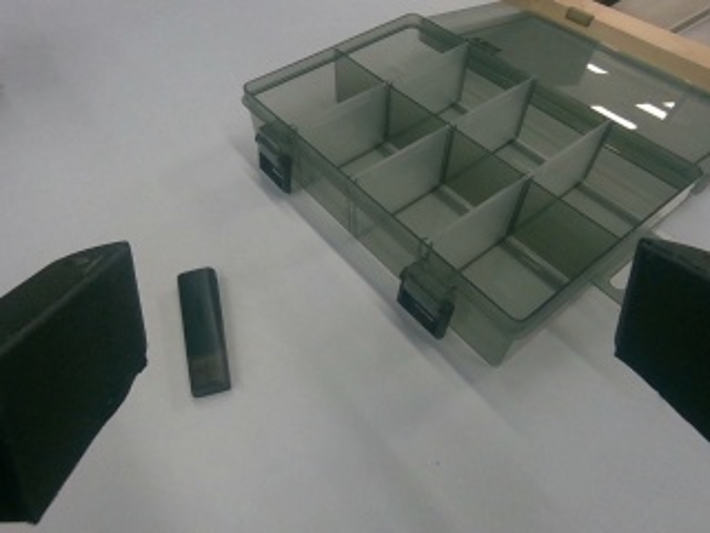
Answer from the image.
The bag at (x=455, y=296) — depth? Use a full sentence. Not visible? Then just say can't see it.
can't see it
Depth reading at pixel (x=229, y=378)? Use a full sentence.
Pixel (x=229, y=378) appears at a camera distance of 20.1 cm.
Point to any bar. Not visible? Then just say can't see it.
(x=205, y=329)
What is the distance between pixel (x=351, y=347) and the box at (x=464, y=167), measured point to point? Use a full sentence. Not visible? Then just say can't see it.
The box at (x=464, y=167) lies at a distance from pixel (x=351, y=347) of about 11.1 cm.
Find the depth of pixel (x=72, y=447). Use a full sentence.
The z-distance from the camera to pixel (x=72, y=447) is 6.6 cm.
